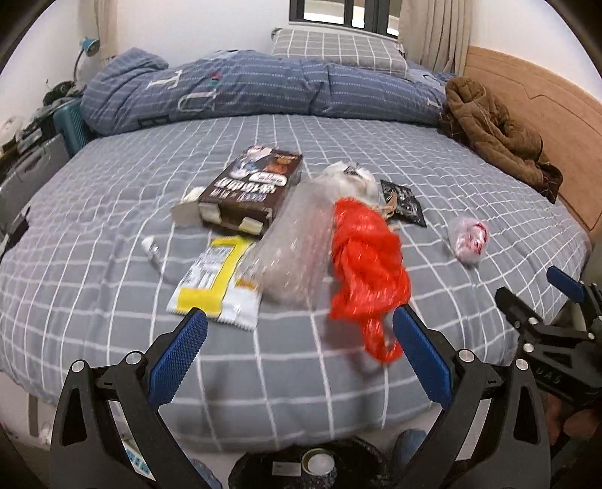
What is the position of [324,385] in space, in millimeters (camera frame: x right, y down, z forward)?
(19, 105, 152)

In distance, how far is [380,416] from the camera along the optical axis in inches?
5.87

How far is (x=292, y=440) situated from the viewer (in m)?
0.139

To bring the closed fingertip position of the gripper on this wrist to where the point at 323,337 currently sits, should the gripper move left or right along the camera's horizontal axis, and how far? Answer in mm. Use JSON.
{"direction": "right", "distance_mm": 20}

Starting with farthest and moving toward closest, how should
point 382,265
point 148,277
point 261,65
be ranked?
1. point 261,65
2. point 148,277
3. point 382,265

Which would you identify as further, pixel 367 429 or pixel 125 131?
pixel 125 131

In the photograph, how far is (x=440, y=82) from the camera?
79.1 centimetres

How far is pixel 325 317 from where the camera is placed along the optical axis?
0.188 m

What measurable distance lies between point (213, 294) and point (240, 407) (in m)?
0.096

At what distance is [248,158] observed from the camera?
30.2 centimetres

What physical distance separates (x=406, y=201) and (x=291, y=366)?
28.5 centimetres

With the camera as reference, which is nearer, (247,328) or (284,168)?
(247,328)

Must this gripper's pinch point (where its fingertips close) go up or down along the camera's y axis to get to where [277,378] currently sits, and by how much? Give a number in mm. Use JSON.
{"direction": "down", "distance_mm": 64}

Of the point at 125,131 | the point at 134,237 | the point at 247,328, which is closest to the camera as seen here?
the point at 247,328

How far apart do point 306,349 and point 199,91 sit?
0.839 metres

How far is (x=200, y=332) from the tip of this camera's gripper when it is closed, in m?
0.057

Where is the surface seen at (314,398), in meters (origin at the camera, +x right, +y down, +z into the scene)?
(0.012, 0.114, 0.148)

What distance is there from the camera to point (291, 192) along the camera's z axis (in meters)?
0.251

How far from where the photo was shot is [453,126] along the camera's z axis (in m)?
0.716

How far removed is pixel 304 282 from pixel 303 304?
24mm

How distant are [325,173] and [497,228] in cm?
33.9

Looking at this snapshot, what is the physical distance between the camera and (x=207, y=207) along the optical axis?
243mm

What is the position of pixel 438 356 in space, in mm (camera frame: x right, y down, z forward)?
(51, 40, 66)

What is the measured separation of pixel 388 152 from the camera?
1.655 feet

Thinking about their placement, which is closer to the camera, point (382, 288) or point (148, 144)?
point (382, 288)

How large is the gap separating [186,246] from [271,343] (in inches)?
5.87

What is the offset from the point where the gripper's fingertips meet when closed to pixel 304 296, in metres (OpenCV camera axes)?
(0.005, 0.007, 0.065)
